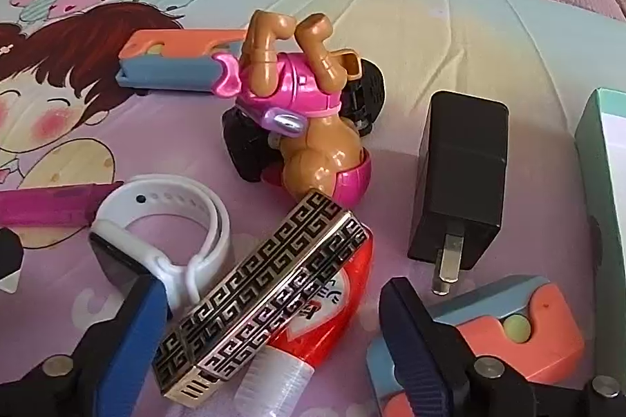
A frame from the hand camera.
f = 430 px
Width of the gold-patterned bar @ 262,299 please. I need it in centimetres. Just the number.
2.4

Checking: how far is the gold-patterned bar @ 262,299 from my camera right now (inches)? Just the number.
4.6

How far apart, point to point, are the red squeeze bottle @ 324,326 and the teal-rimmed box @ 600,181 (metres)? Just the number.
0.121

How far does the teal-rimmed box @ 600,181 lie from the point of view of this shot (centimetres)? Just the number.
12.9

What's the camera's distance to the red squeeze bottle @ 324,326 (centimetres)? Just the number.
12.5

